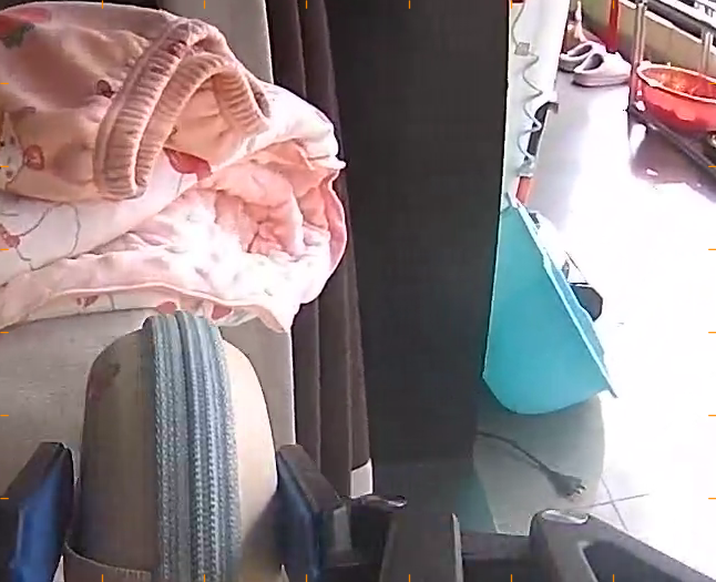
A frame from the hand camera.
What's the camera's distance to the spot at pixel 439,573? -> 8 centimeters.
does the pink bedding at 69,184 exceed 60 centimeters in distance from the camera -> No.
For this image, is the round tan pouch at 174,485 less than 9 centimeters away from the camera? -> No.
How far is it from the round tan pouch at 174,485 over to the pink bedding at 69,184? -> 31 centimeters.
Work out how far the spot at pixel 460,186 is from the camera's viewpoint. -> 97 centimeters.
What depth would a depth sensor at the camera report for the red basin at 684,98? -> 220 centimeters.
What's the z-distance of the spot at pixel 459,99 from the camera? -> 90 centimeters.
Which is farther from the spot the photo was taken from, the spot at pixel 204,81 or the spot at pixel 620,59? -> The spot at pixel 620,59.
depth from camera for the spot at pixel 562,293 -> 115 centimeters.
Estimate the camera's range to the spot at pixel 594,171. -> 214 centimeters.
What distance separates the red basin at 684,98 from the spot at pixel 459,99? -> 157 centimeters.
